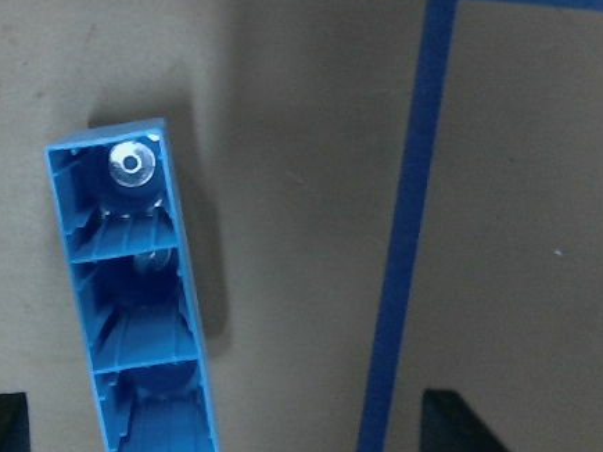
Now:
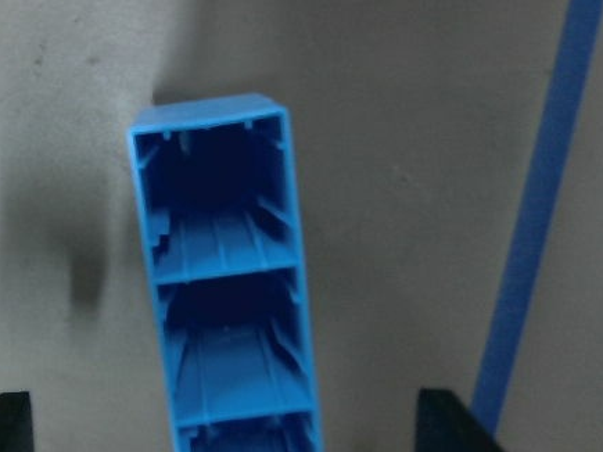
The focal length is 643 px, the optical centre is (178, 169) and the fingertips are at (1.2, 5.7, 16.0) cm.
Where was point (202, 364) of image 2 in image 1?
[123, 330]
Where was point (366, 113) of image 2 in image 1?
[262, 130]
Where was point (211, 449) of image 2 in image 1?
[138, 404]
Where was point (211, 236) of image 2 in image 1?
[122, 228]
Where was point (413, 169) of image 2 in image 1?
[304, 175]
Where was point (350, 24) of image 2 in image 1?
[243, 60]
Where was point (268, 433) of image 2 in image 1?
[188, 392]
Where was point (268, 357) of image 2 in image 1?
[173, 323]
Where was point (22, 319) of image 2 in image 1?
out of view
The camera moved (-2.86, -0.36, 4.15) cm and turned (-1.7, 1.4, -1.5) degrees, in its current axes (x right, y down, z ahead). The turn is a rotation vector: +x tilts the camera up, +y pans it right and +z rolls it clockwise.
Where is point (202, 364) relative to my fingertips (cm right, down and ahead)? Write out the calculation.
In image 1: (123, 330)
Lens distortion: small
Without the rotation = (123, 330) rotated by (1.7, -1.4, 1.5) degrees = (104, 309)
Parallax in x = 104 - 202 = -98 px
Pixels from centre = 104 - 178 = -74 px
Depth = (focal length * move right - pixels from centre * move ahead) / parallax = (643 * (-2.86) - (-74) * 4.15) / (-98) = (-1838.98 - (-307.1)) / (-98) = -1531.88 / (-98) = 15.6 cm
Right of the camera = (x - centre x) * depth / focal length = (202 - 178) * 15.6 / 643 = 0.6 cm
Down from the camera = (y - centre y) * depth / focal length = (364 - 169) * 15.6 / 643 = 4.7 cm
From the fingertips = (right, down, depth) - fingertips = (0.6, 4.7, 15.6) - (1.2, 5.7, 16.0) = (-0.6, -1.0, -0.4) cm
Between the fingers? maybe
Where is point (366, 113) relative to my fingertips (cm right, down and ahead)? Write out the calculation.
In image 1: (262, 130)
Lens distortion: small
Without the rotation = (262, 130) rotated by (1.7, -1.4, 1.5) degrees = (247, 113)
Parallax in x = 247 - 366 = -119 px
Pixels from centre = 247 - 178 = 69 px
Depth = (focal length * move right - pixels from centre * move ahead) / parallax = (643 * (-2.86) - 69 * 4.15) / (-119) = (-1838.98 - 286.35) / (-119) = -2125.33 / (-119) = 17.9 cm
Right of the camera = (x - centre x) * depth / focal length = (366 - 178) * 17.9 / 643 = 5.2 cm
Down from the camera = (y - centre y) * depth / focal length = (113 - 169) * 17.9 / 643 = -1.6 cm
From the fingertips = (right, down, depth) - fingertips = (5.2, -1.6, 17.9) - (1.2, 5.7, 16.0) = (4.0, -7.3, 1.9) cm
Between the fingers? no
